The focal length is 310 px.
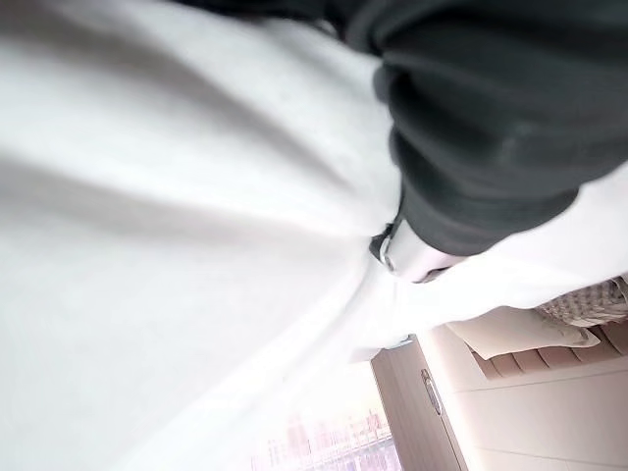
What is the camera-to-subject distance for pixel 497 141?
0.097m

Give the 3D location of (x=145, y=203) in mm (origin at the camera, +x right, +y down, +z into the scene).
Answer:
(-60, -17, 106)

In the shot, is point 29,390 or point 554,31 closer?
point 554,31

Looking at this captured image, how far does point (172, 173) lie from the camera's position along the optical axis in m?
0.100

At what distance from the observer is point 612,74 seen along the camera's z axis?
74 mm

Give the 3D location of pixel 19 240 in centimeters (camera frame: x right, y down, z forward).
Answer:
(-9.6, -0.4, 9.7)

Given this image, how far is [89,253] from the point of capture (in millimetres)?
105

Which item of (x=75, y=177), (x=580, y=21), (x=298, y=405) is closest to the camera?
(x=580, y=21)

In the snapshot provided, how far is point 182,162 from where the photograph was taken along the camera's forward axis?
10.6 centimetres

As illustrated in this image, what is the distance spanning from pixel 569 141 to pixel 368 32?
0.233ft

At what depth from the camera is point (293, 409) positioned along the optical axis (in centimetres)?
14.0

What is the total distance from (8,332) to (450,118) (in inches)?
5.80

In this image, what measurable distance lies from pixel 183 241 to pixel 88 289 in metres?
0.036

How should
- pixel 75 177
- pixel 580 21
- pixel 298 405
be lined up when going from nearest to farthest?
pixel 580 21
pixel 75 177
pixel 298 405

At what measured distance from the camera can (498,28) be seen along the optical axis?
0.064 metres

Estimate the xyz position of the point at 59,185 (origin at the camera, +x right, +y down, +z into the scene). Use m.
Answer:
(-0.083, -0.021, 0.097)

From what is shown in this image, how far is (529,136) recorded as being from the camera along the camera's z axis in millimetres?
93

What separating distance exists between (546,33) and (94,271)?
0.492 ft

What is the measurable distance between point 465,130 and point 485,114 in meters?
0.012

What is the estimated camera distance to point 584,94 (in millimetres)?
80

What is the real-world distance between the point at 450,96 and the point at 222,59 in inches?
2.95

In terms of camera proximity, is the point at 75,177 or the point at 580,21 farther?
the point at 75,177

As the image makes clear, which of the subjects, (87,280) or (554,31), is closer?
(554,31)
